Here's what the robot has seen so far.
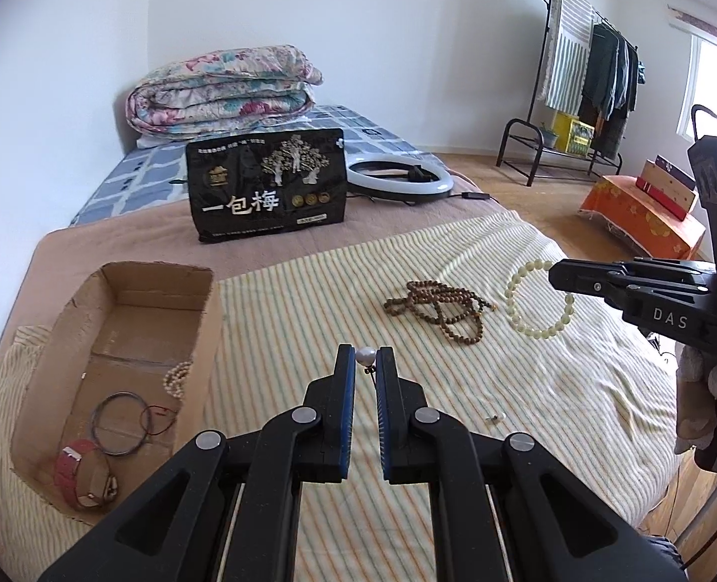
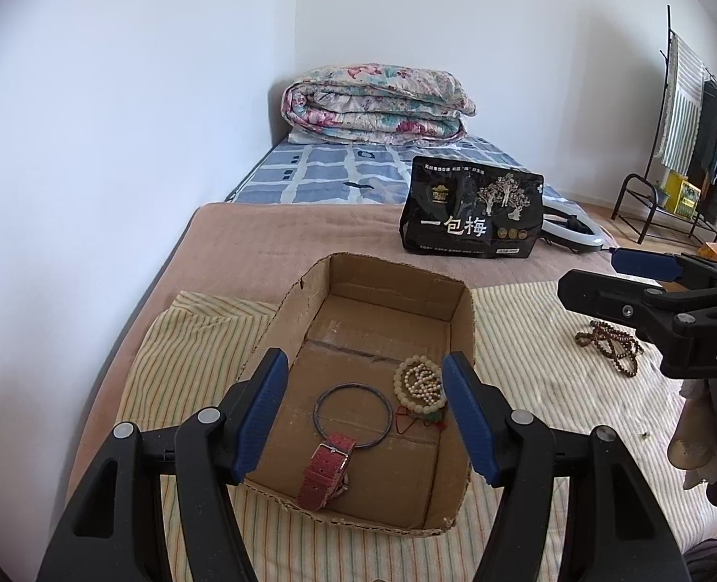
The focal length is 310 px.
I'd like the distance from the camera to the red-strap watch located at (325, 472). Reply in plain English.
17.0 cm from the camera.
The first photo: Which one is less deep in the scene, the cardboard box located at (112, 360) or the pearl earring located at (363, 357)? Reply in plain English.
That would be the pearl earring.
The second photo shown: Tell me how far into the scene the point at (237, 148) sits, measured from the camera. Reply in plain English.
Its depth is about 72.0 cm.
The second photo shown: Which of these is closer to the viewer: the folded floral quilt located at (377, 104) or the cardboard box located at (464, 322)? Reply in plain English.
The nearer one is the cardboard box.
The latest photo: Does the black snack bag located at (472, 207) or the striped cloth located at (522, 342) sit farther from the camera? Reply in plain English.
Farther: the black snack bag
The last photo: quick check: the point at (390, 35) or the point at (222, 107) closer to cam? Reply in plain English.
The point at (222, 107) is in front.
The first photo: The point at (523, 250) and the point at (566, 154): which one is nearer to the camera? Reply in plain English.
The closer one is the point at (523, 250).
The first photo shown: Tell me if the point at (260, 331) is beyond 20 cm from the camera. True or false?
True
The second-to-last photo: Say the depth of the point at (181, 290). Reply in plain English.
29.7 cm or so.
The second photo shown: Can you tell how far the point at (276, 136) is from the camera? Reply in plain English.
The point at (276, 136) sits about 110.5 cm away.
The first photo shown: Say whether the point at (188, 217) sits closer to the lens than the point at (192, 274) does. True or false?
False
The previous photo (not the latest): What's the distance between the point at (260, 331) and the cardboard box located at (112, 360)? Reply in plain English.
My estimate is 17.5 cm.
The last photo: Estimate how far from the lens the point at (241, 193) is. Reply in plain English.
Approximately 67.6 cm.
